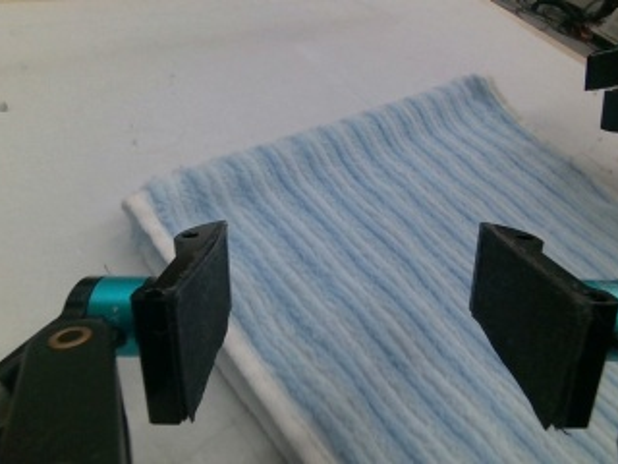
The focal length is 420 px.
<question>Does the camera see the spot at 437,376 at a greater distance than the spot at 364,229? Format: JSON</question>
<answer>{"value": false}</answer>
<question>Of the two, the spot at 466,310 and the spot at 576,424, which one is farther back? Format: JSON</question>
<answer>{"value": "spot at 466,310"}</answer>
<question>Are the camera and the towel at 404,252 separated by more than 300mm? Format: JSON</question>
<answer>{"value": false}</answer>
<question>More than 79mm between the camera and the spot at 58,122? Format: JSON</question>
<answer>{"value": true}</answer>
